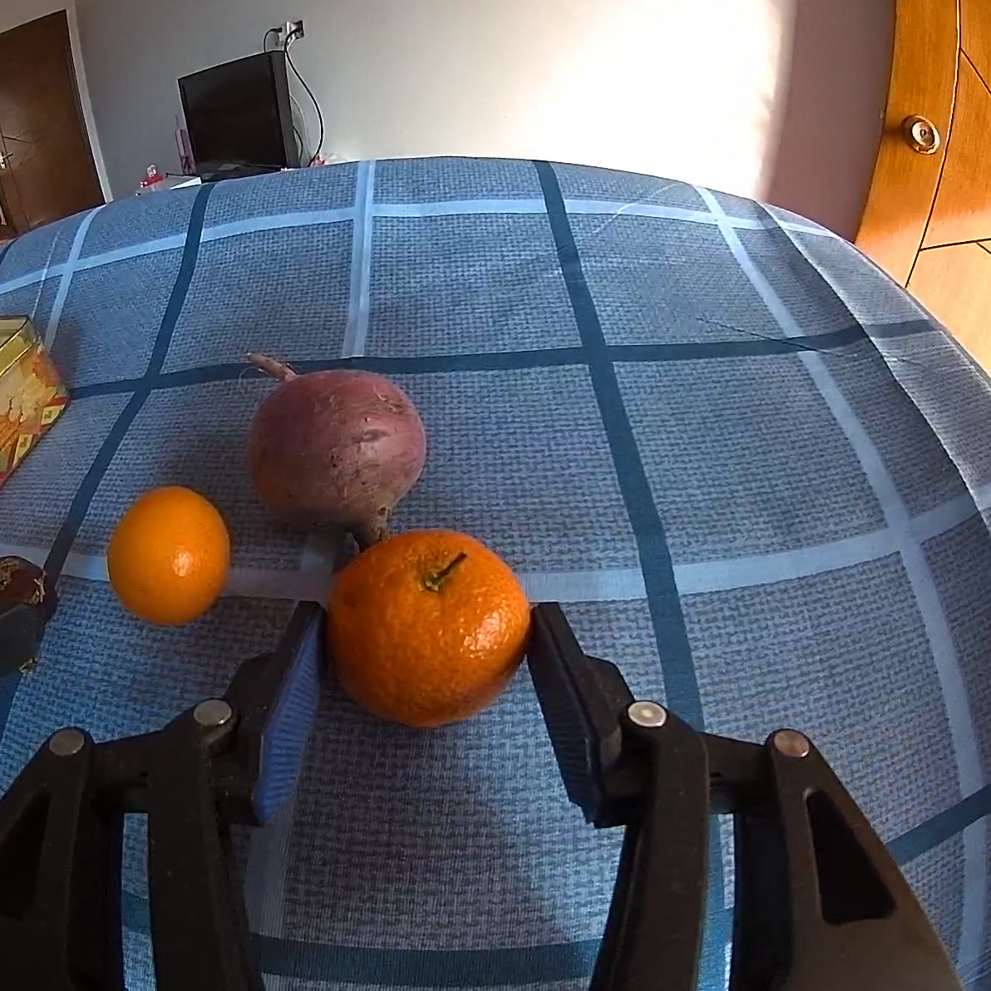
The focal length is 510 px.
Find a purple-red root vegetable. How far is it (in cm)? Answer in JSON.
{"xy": [337, 447], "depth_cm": 13.1}
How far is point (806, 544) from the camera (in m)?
0.136
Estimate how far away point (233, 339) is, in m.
0.226
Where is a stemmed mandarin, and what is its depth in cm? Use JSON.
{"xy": [430, 613], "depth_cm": 10.0}
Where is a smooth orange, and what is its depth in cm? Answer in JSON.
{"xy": [170, 555], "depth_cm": 12.1}
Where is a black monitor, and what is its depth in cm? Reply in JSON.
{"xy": [237, 110], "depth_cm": 137.3}
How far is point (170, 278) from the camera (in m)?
0.251
